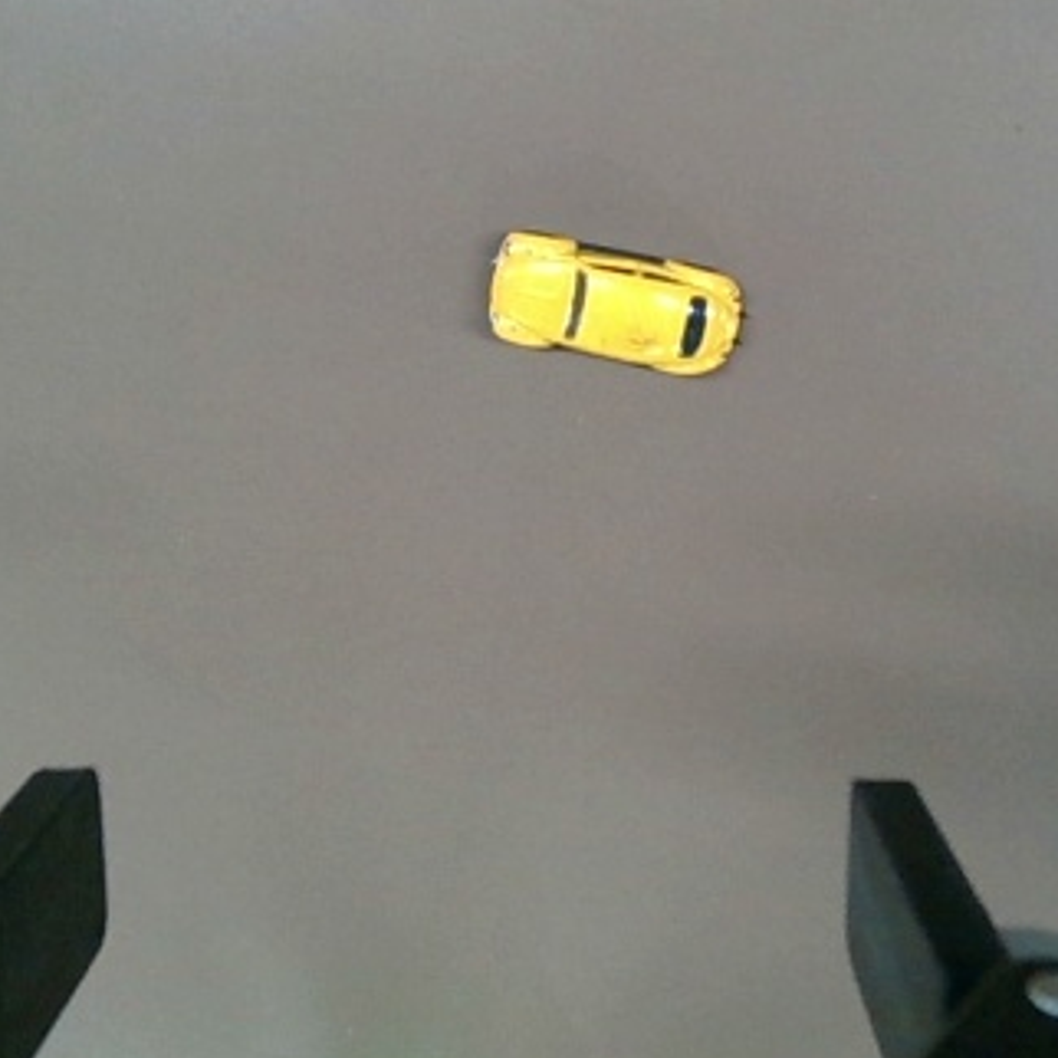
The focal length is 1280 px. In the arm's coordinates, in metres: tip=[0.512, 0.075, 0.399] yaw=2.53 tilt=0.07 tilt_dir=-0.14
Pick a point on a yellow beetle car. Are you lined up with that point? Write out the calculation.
Yellow beetle car: pixel (609, 303)
Going straight down, the gripper lands at: (590, 353)
Error right in the image: about 0.008 m
Error up in the image: about 0.024 m
Image right, in the arm's axes = (cos(yaw), sin(yaw)) = (cos(2.53), sin(2.53)) = (-0.819, 0.574)
Image up, in the arm's axes = (-sin(yaw), cos(yaw)) = (-0.574, -0.819)
Move = error right * image right + error up * image up = 0.008 * (-0.819, 0.574) + 0.024 * (-0.574, -0.819) = (-0.020, -0.015) m
Target = tip + move = (0.512, 0.075) + (-0.020, -0.015) = (0.492, 0.060) m
Length of the move = sqrt((-0.020)^2 + (-0.015)^2) = 0.025 m
Lined up (within 0.02 m)? 0.025 >= 0.02, so no
